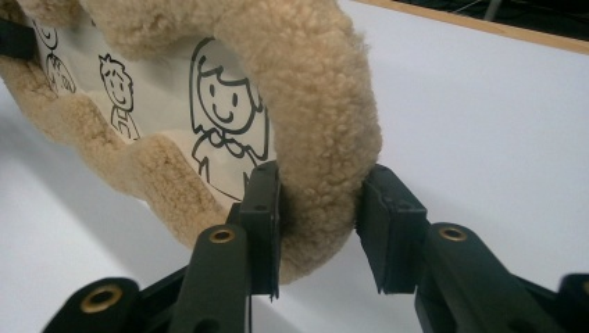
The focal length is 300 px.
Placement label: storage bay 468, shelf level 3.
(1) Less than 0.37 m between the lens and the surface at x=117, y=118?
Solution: Yes
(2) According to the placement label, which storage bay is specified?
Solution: The label specifies storage bay 468.
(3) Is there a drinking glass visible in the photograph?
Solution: No, there is no drinking glass visible in the photograph.
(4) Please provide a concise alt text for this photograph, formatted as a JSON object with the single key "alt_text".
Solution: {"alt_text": "A fuzzy tan-edged item with line-drawn cartoon people, held above a white surface."}
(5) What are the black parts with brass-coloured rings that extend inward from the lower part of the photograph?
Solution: They are the jaws of a gripper.
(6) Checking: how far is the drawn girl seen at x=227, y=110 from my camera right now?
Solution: 0.113 m
